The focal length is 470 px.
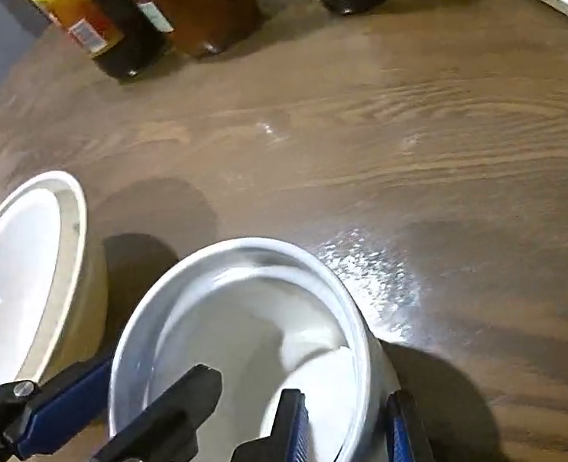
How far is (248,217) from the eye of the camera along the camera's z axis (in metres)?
0.23

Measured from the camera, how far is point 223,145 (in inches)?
10.46

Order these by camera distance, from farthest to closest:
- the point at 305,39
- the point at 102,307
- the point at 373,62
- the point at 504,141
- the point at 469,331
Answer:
the point at 305,39 → the point at 373,62 → the point at 102,307 → the point at 504,141 → the point at 469,331

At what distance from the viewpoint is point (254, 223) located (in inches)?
8.88

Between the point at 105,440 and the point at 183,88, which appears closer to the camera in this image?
the point at 105,440

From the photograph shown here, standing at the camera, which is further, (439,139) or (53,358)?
(439,139)

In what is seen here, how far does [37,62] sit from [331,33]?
48.4 cm

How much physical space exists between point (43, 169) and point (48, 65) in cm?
23.8

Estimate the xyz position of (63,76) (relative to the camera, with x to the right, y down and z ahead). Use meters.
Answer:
(-0.251, -0.178, 0.472)

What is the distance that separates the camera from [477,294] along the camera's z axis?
0.16m

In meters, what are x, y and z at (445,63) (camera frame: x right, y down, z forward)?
(0.081, -0.089, 0.224)

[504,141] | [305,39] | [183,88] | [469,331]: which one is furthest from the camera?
[183,88]

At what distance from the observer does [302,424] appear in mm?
106

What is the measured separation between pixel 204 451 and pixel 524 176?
0.16 meters

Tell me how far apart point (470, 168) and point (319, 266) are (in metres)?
0.10

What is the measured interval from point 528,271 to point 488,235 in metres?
0.02

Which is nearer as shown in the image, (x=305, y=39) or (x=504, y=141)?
(x=504, y=141)

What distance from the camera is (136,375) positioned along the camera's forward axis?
0.452ft

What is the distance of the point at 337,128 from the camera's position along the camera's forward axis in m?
0.23

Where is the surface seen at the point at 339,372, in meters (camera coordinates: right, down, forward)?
(0.019, 0.048, 0.155)

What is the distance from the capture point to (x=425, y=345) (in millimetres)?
161

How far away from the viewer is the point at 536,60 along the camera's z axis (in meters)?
0.20

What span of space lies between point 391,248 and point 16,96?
0.56 metres
